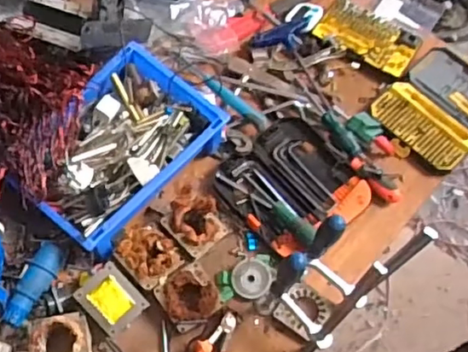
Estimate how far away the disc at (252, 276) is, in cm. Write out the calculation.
Endpoints: (230, 279), (273, 279)
True span ≈ 6.8 cm
Span in pixels = 273 - 230 = 43 px
Focal length ≈ 560 px
Distance from the camera = focal length · true span / span in pixels = 560 · 6.8 / 43 = 88.6 cm
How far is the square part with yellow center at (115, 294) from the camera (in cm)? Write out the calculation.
Endpoints: (89, 276), (132, 322)
True span ≈ 9.1 cm
Span in pixels = √((132 - 89)² + (322 - 276)²) = 63 px
Distance from the camera = focal length · true span / span in pixels = 560 · 9.1 / 63 = 80.9 cm
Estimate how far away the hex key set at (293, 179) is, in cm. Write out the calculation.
Endpoints: (237, 151), (332, 246)
True span ≈ 22.5 cm
Span in pixels = √((332 - 237)² + (246 - 151)²) = 134 px
Distance from the camera = focal length · true span / span in pixels = 560 · 22.5 / 134 = 94.0 cm
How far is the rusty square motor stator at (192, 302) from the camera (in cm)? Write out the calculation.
Endpoints: (176, 269), (204, 323)
True span ≈ 9.1 cm
Span in pixels = √((204 - 176)² + (323 - 269)²) = 61 px
Distance from the camera = focal length · true span / span in pixels = 560 · 9.1 / 61 = 83.5 cm
